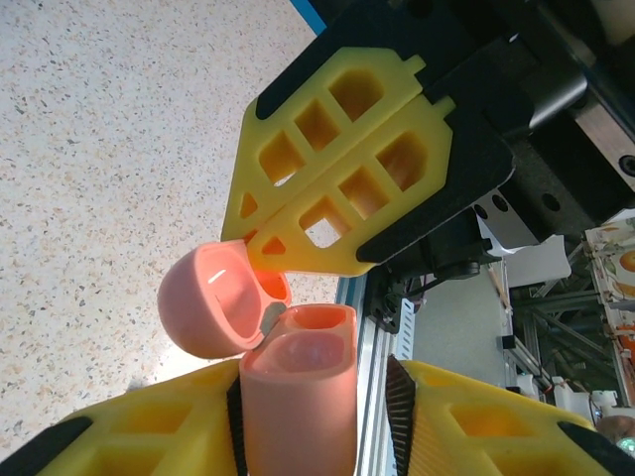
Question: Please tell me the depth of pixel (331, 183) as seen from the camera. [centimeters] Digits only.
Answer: 8.9

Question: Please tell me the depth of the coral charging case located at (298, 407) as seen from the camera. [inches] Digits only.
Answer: 2.5

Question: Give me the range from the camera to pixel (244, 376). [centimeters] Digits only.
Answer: 6.8

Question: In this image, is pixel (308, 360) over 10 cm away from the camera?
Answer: no

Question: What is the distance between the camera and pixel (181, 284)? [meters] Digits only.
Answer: 0.066

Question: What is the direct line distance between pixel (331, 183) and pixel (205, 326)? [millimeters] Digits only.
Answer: 43

